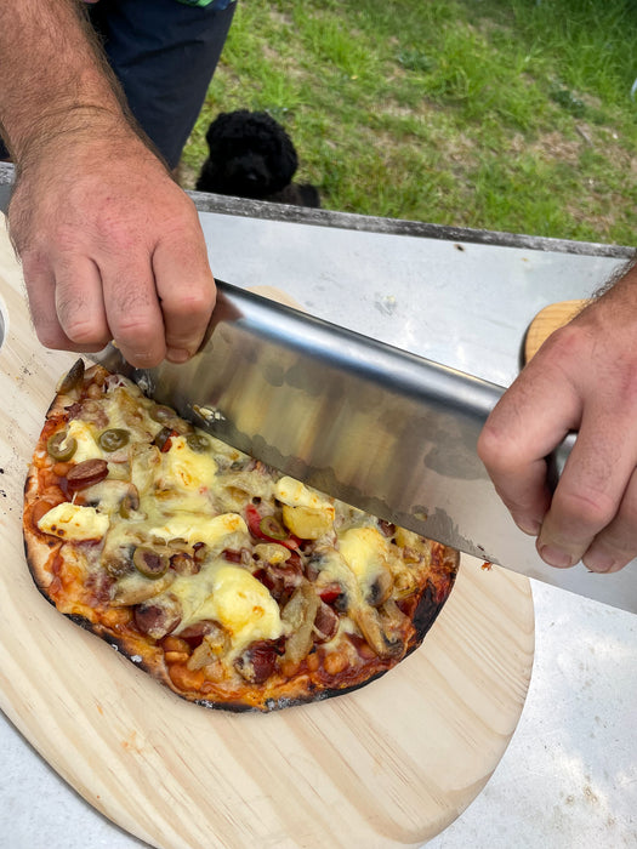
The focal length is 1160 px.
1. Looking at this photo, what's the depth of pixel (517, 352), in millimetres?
863 mm
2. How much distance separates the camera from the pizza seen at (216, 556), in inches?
25.7 in
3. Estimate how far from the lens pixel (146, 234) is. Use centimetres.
55.2 cm
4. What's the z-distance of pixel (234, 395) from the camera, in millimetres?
643 mm
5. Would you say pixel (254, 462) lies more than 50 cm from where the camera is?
Yes
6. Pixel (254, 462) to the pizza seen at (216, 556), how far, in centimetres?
6.5 cm
